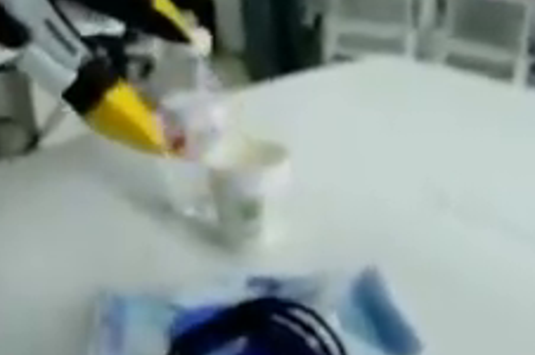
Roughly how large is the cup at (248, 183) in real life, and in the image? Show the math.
Actual span ≈ 9.7 cm
Endpoints: (248, 138), (248, 244)
Span in the image = 244 - 138 = 106 px
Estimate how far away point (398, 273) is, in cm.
40.2
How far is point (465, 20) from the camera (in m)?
2.403
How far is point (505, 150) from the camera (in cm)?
63.9
